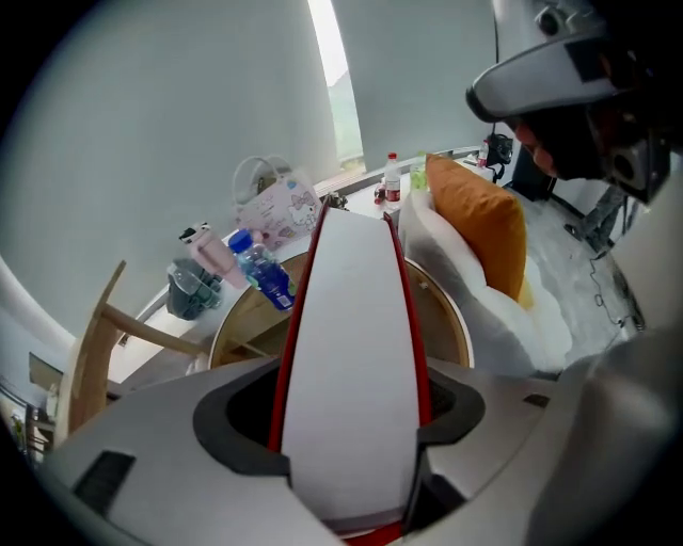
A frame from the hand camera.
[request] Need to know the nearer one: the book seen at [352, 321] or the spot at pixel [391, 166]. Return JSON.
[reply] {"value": "book seen at [352, 321]"}
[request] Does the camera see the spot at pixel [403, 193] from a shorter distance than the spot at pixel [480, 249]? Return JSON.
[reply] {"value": false}
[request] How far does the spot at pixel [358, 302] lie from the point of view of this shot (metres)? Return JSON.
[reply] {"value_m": 0.082}
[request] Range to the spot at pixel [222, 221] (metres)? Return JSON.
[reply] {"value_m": 0.553}
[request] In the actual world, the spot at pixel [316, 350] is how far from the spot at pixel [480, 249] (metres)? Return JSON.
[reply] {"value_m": 0.380}
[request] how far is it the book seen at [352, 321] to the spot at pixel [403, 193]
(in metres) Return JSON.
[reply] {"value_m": 0.841}
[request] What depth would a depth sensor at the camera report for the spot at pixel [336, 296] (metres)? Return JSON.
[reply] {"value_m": 0.083}
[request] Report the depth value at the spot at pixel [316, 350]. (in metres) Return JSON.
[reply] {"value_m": 0.067}
